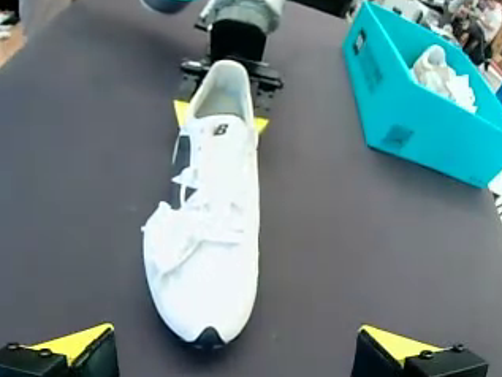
Query: To check whether a tray fits between them, you run a ruler from the shoebox toward the shoe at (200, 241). Which way in the picture does it point, left or right?
Result: Left
Query: To protect a centred gripper from the shoebox, on which side should a bumper pad go, left or right?
Result: Right
Query: If this photo were turned upside down, which would then appear higher in it: the shoebox or the shoe?
Result: The shoe
Query: Suppose someone stood far beyond both objects, looking straight back toward the camera. Which would be farther from them, the shoebox or the shoe?
Result: The shoe
Query: Which wording, closer to or farther from, turns 'the shoe is ___ the lens than the shoebox' into a correct statement?
Result: Closer to
